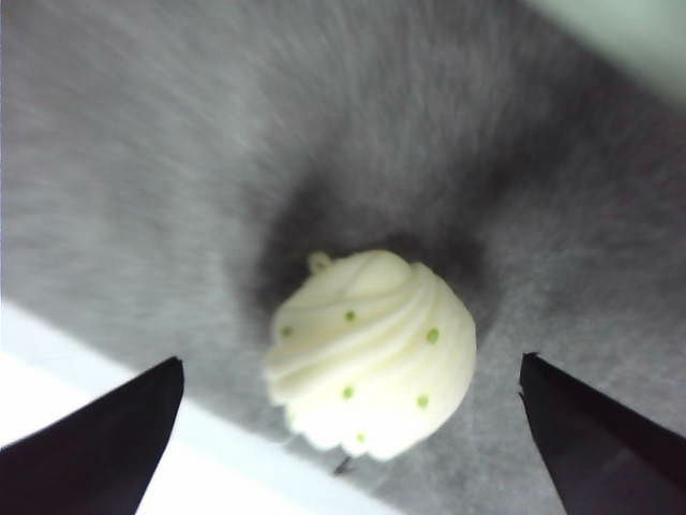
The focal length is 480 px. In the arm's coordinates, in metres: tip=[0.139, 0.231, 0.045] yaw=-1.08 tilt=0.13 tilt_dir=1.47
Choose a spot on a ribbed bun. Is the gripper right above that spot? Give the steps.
Ribbed bun: pixel (370, 352)
Spot straight below the gripper: (355, 372)
Error right in the picture ≈ 0.004 m
Error up in the picture ≈ 0.007 m
Picture right, in the arm's axes = (cos(yaw), sin(yaw)) = (cos(-1.08), sin(-1.08)) = (0.471, -0.882)
Picture up, in the arm's axes = (-sin(yaw), cos(yaw)) = (0.882, 0.471)
Move = error right × picture right + error up × picture up = 0.004 × (0.471, -0.882) + 0.007 × (0.882, 0.471) = (0.008, 0.000) m
New position = tip + move = (0.139, 0.231) + (0.008, 0.000) = (0.147, 0.231) m
Length of the move = √(0.008² + 0.000²) = 0.008 m
Lined up (within 0.02 m)? 0.008 < 0.02, so yes
